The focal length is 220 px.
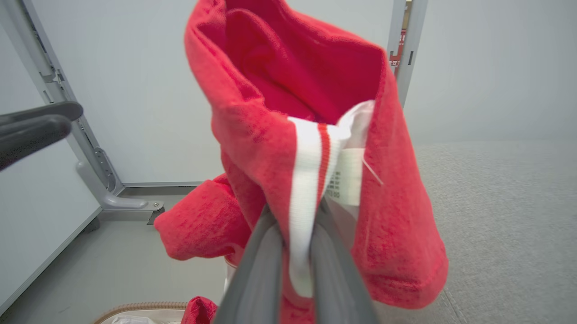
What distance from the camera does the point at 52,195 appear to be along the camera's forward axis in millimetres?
568

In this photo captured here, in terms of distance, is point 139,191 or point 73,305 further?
point 139,191

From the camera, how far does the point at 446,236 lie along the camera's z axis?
0.26 m

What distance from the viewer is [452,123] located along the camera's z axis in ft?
2.26

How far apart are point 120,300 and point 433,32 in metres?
1.06

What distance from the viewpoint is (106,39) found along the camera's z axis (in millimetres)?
580

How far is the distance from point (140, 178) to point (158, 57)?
1.523ft

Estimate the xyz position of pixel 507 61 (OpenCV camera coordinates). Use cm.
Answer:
(61.4, -28.1, 58.4)

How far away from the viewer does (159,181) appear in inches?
32.92

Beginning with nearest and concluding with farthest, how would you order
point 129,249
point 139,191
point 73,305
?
point 73,305
point 129,249
point 139,191

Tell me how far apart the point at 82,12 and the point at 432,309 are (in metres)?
0.94

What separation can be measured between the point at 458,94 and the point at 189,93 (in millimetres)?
804

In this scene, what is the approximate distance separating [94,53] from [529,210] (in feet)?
3.23

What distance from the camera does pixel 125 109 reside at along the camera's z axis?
68.9 cm

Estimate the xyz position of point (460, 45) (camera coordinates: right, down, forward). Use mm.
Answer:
(466, -313, 573)

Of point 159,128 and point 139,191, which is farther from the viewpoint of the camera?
point 139,191

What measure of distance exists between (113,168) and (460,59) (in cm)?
118.8

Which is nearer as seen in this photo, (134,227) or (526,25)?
(526,25)

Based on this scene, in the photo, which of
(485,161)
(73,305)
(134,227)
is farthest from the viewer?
(134,227)

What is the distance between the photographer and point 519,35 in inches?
21.57

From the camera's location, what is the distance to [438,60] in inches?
23.52

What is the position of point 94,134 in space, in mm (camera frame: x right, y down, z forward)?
(-661, -92, 736)

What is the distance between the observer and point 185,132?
2.386 feet
